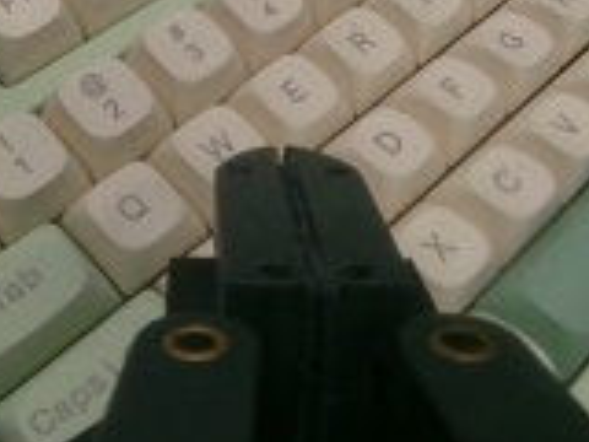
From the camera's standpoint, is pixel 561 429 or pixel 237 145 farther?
pixel 237 145

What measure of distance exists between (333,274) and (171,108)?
74 millimetres

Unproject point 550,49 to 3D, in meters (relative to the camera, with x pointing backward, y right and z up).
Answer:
(-0.161, 0.049, 0.034)

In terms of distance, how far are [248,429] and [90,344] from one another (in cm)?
6.4

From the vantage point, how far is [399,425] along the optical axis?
74mm

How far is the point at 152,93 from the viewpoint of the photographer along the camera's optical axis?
0.453ft

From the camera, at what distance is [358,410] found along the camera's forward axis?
7.8cm

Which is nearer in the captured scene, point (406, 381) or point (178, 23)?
point (406, 381)

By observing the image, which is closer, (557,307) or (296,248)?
(296,248)

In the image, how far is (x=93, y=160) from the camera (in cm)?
13.3

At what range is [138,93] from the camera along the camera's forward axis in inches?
5.39

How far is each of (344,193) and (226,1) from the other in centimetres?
7.4

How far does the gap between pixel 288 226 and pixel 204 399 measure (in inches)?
1.00

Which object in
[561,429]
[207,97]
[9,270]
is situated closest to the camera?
[561,429]

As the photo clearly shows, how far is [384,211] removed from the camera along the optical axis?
0.459ft

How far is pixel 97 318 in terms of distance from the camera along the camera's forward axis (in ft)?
0.404

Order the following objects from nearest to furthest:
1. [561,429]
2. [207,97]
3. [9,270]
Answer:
[561,429], [9,270], [207,97]

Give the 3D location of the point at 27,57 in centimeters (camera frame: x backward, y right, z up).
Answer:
(-14.0, -4.9, 3.0)

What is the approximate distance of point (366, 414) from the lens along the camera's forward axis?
7.8 centimetres

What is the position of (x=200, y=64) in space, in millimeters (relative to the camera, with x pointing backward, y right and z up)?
(-143, -17, 28)

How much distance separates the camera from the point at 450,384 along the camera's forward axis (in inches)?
2.62

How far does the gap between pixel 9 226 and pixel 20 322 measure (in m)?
0.018

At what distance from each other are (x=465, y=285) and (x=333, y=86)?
0.142 feet
